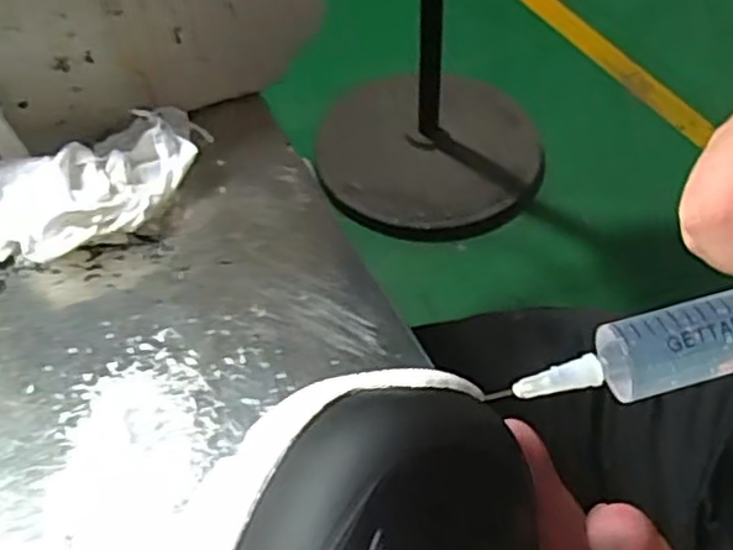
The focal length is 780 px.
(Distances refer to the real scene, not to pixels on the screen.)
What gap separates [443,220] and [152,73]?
92.0cm

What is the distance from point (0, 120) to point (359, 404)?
272 millimetres

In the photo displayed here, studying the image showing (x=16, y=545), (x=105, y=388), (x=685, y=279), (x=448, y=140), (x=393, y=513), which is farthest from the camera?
(x=448, y=140)

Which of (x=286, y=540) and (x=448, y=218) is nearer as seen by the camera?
(x=286, y=540)

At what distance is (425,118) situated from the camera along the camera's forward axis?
4.352 ft

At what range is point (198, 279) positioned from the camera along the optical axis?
0.352 meters

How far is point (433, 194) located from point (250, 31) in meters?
0.919

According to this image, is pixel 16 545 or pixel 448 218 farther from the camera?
pixel 448 218

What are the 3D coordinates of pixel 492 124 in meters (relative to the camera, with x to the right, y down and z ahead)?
(0.220, -0.263, 1.358)

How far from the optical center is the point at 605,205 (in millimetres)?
1299

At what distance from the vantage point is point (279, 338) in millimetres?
333

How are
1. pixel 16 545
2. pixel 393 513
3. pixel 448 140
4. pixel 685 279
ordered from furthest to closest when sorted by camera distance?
pixel 448 140 > pixel 685 279 > pixel 16 545 > pixel 393 513

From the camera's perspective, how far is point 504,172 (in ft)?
4.320

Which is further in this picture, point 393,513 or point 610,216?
point 610,216

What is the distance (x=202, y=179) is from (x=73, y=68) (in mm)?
78

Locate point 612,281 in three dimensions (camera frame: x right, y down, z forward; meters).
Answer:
(0.399, 0.010, 1.259)

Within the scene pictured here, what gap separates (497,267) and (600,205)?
20.6 cm

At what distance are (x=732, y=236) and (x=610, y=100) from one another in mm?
1337

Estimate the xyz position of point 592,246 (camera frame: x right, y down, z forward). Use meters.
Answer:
(0.371, -0.047, 1.273)

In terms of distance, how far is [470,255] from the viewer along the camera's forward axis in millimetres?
1277

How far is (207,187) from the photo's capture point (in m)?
0.390

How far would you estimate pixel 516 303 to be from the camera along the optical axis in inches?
50.06

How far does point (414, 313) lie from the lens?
49.53 inches
